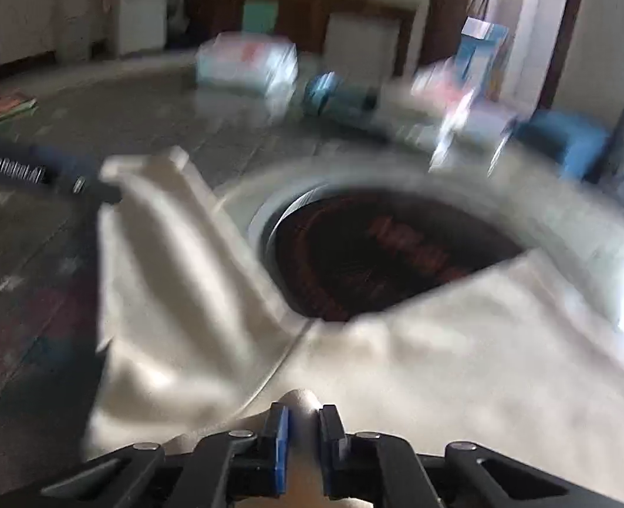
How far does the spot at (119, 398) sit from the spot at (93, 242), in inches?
5.7 in.
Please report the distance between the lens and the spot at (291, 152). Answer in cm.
41.8 cm.
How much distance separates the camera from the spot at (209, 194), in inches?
13.3 in.
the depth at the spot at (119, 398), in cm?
16.8 cm.
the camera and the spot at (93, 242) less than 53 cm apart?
Yep.
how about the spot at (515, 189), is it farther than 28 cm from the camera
Yep.
